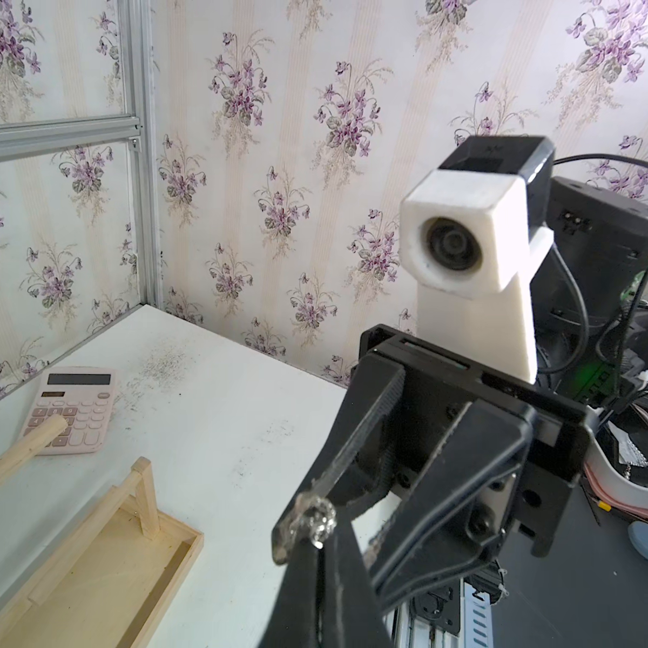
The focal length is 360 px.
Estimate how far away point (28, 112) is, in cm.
56.0
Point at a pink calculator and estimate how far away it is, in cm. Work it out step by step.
Position in the image: (75, 395)
Endpoints: (69, 366), (69, 453)
Size in the image = 453 − 366 = 87 px
Actual size ≈ 15.3 cm
Depth = focal length × actual size ÷ size in the image = 360 × 15.3 ÷ 87 = 63.3 cm
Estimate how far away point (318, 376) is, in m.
0.922
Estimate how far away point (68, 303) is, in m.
0.739
